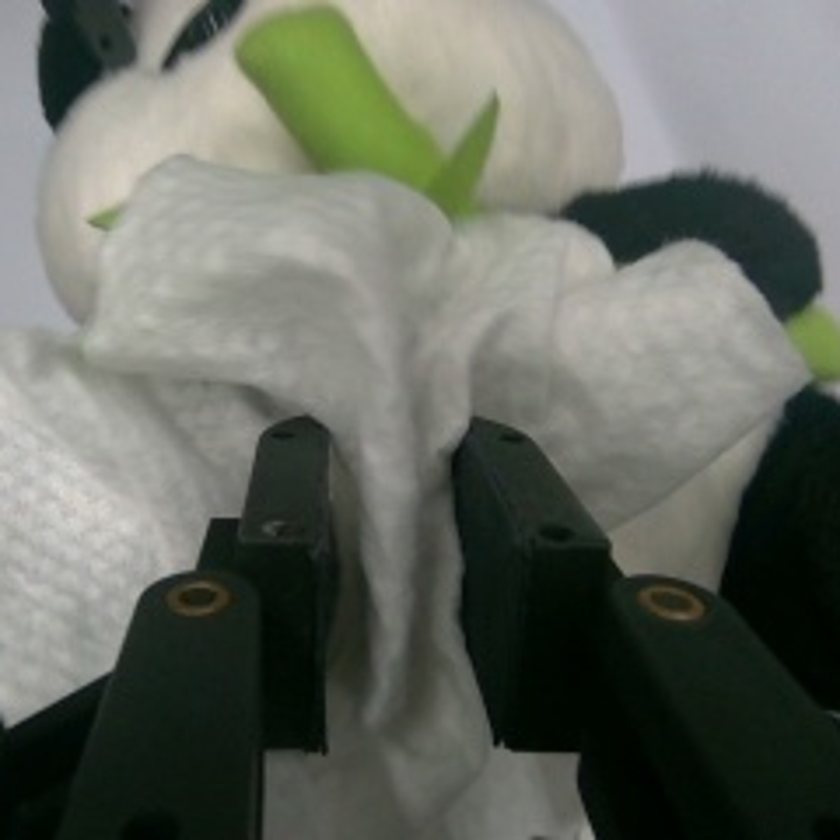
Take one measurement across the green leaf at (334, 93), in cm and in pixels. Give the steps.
Physical span: about 4.4 cm
Edge pixels: (243, 41), (477, 174)
Span in pixels = sqrt((477 - 243)^2 + (174 - 41)^2) = 269 px
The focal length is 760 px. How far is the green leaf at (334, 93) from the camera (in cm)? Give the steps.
Distance from the camera = focal length * physical span / span in pixels = 760 * 4.4 / 269 = 12.4 cm
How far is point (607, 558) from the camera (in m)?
0.07
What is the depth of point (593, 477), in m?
0.11
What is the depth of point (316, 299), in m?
0.10
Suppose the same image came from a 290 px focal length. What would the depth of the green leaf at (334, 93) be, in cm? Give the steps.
Distance from the camera = focal length * physical span / span in pixels = 290 * 4.4 / 269 = 4.7 cm
